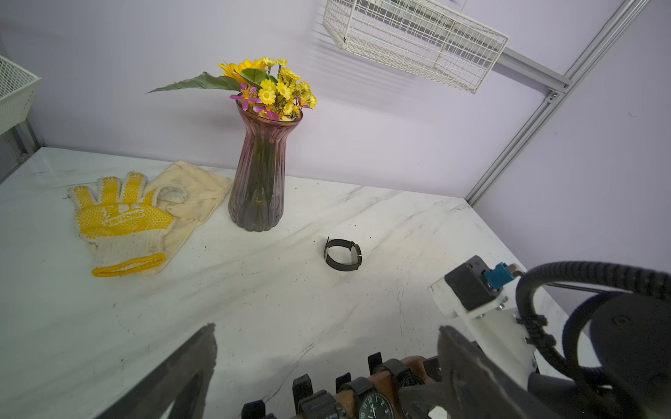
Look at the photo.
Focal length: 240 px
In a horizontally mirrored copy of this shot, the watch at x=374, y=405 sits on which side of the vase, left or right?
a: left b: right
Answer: a
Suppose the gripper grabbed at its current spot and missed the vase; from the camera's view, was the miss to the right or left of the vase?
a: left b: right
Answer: b
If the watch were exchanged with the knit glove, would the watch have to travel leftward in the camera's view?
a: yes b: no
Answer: a
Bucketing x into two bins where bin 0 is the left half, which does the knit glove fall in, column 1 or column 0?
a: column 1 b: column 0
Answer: b
